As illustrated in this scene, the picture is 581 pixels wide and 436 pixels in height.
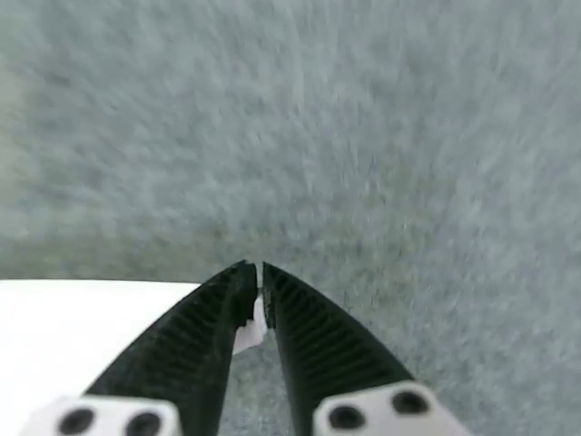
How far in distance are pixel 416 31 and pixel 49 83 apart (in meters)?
0.184

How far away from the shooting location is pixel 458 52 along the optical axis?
9.07 inches

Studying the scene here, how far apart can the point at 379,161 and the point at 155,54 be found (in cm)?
12.0

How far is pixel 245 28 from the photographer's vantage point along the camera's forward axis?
203 mm

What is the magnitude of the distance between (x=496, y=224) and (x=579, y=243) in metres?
0.056

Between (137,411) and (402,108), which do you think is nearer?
(137,411)

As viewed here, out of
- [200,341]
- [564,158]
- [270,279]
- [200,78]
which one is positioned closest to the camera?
[200,341]

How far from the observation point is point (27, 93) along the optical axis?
0.583 feet

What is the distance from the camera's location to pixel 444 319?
0.215 meters

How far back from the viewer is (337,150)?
0.208m

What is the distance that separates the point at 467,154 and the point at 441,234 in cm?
4.7

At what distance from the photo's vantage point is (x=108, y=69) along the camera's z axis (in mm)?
186

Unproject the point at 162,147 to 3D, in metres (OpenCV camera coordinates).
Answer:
(-0.056, -0.029, 0.188)

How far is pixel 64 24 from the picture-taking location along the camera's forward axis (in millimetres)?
184

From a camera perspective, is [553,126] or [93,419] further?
[553,126]

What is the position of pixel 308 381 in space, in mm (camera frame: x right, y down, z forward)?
(5, 36, 87)

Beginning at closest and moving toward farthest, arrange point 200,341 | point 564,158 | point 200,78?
1. point 200,341
2. point 200,78
3. point 564,158

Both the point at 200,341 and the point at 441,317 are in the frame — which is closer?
the point at 200,341

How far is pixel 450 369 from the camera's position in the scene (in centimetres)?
21.4

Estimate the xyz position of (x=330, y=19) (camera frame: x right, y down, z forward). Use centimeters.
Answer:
(2.4, -9.9, 21.4)

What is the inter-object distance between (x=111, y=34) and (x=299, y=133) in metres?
0.097

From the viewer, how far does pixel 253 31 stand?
0.668ft

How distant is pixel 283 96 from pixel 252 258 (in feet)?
0.265
